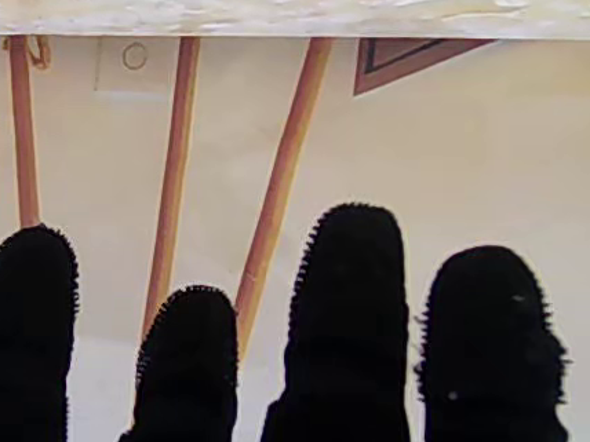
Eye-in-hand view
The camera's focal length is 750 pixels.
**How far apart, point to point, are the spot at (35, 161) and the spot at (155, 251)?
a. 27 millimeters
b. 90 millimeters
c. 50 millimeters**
b.

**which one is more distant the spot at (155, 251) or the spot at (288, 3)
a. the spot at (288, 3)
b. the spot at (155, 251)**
b.

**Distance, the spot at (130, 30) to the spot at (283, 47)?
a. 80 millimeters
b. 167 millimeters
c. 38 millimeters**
a.

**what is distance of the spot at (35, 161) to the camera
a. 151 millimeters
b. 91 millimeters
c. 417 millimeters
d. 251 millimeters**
c.

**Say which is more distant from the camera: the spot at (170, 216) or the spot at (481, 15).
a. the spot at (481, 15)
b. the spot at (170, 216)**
b.

